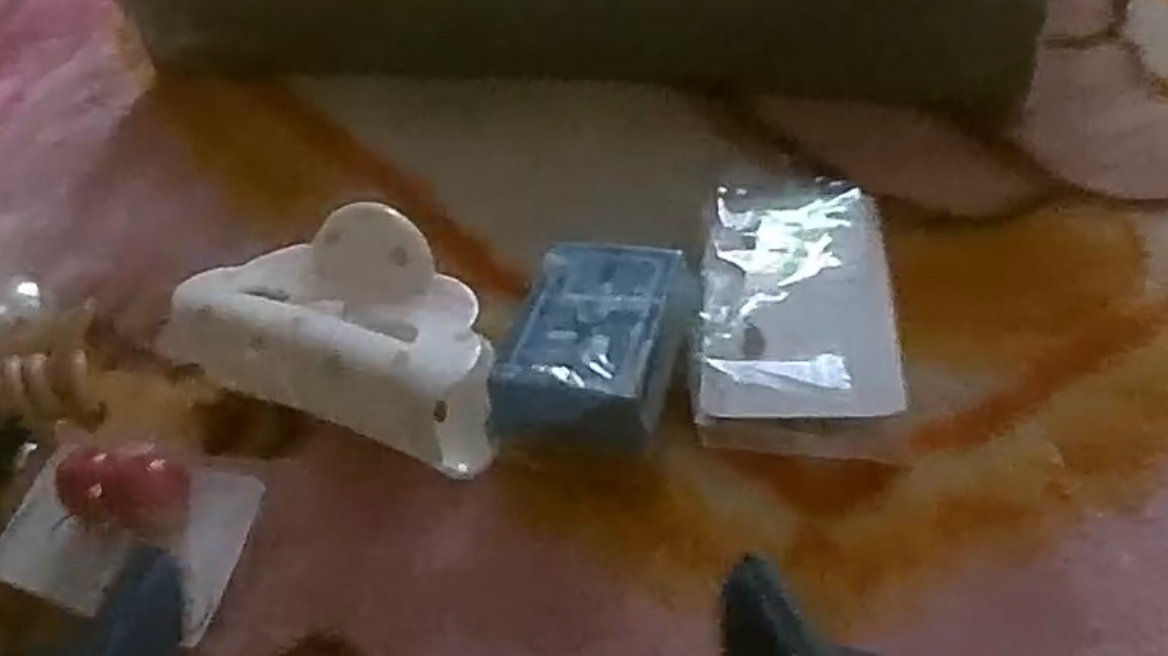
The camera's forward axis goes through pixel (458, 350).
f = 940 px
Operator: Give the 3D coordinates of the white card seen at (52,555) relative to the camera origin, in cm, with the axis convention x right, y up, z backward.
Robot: [-8.9, -5.0, -19.1]
